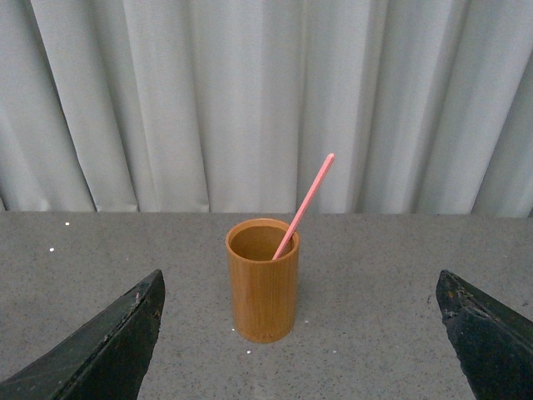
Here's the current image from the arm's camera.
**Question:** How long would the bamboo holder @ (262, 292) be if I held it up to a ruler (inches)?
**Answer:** I make the bamboo holder @ (262, 292) about 6 in.

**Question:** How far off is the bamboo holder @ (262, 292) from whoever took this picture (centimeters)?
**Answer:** Its depth is about 36 cm.

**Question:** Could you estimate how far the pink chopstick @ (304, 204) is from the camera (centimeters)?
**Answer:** 37 cm or so.

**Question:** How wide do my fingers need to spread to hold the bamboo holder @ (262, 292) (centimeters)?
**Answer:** My estimate is 7 cm.

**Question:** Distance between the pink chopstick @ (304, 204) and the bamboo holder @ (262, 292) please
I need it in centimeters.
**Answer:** It's about 11 cm.

